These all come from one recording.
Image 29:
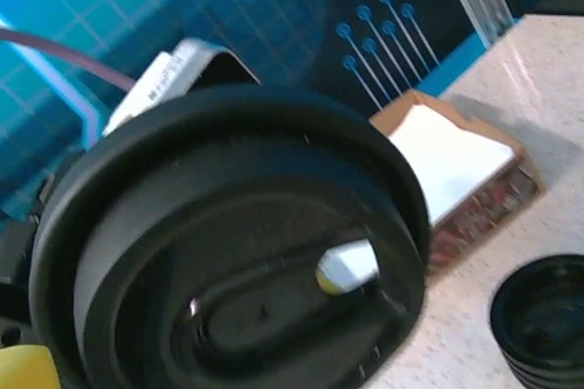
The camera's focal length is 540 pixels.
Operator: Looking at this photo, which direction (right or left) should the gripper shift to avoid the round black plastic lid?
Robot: left
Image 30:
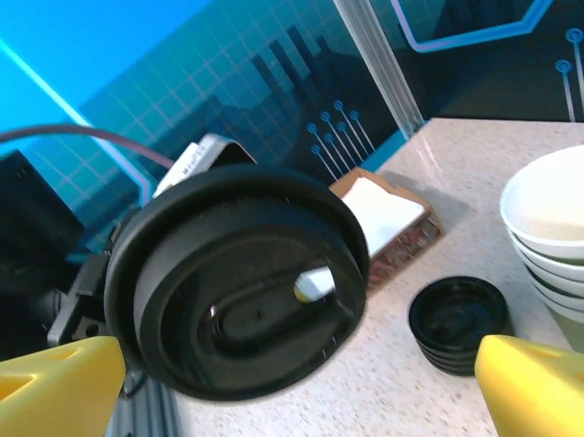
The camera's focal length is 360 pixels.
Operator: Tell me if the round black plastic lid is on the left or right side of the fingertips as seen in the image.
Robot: right
